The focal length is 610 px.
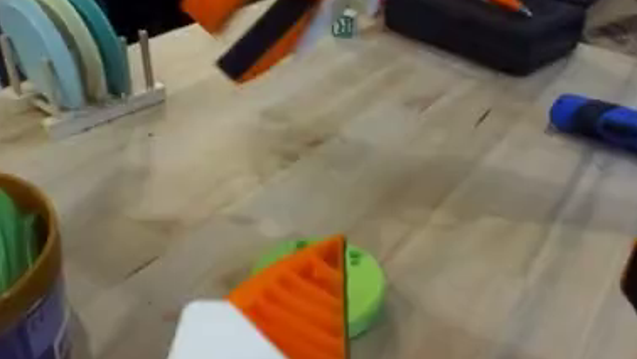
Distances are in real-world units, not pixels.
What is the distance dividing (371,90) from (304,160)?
0.18 m

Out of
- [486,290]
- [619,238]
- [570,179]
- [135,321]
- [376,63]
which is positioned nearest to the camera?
[135,321]

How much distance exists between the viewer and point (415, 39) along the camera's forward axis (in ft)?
2.85

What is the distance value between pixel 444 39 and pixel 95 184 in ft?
1.69

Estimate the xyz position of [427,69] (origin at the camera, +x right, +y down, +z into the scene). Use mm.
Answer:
(137, -137, 778)

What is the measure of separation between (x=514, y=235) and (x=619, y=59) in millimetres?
516

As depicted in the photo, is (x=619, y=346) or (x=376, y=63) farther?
(x=376, y=63)

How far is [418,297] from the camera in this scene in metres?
0.42

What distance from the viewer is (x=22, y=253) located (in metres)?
0.31

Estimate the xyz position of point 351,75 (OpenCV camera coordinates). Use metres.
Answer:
(0.040, -0.125, 0.749)

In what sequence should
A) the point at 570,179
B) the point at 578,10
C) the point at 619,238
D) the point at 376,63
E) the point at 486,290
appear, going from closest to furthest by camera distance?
the point at 486,290 < the point at 619,238 < the point at 570,179 < the point at 376,63 < the point at 578,10

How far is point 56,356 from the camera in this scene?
0.996ft

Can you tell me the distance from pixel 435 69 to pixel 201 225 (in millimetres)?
425

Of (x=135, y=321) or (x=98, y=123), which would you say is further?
(x=98, y=123)

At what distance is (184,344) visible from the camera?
115 mm

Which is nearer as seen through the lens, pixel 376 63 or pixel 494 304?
pixel 494 304

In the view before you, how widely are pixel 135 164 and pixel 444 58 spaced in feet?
1.49

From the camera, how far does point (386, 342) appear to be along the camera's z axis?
0.38 meters

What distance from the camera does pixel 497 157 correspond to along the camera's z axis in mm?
598

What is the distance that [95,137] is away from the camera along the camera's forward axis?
1.899 feet

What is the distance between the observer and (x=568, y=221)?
0.51 m

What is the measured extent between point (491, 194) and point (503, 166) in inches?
2.30

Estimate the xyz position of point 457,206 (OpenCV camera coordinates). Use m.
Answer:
(0.119, 0.023, 0.519)
